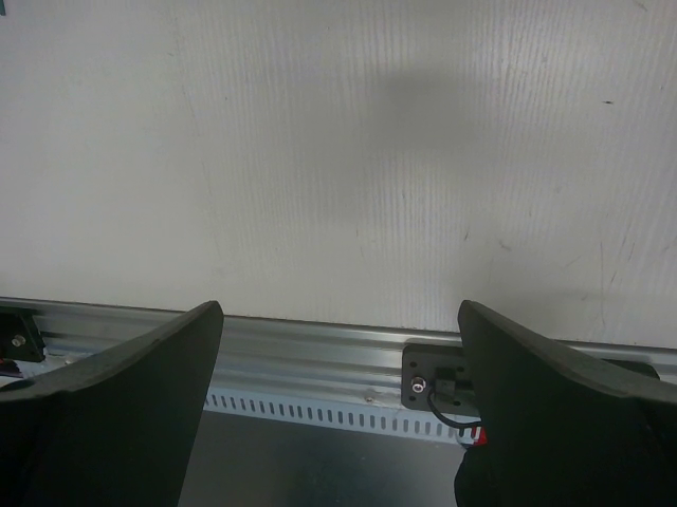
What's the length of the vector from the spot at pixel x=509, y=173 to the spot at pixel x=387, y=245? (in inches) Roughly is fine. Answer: About 4 inches
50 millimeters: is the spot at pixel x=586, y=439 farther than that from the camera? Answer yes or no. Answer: Yes
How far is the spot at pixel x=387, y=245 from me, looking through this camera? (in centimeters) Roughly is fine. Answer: About 32 centimeters
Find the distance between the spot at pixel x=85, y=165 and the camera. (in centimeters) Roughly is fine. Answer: About 35 centimeters
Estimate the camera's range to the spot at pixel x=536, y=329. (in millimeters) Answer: About 329 millimeters
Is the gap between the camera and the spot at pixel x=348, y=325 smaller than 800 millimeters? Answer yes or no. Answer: Yes
